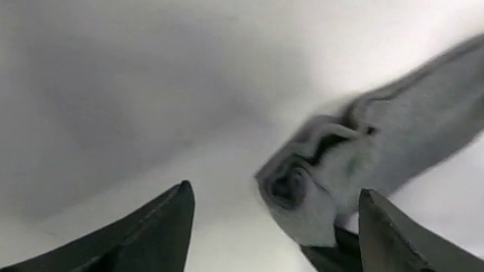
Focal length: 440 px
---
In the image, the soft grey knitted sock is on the right.
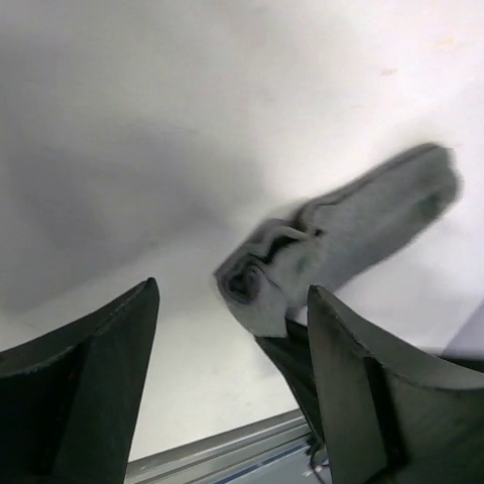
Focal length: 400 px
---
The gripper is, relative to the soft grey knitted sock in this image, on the left.
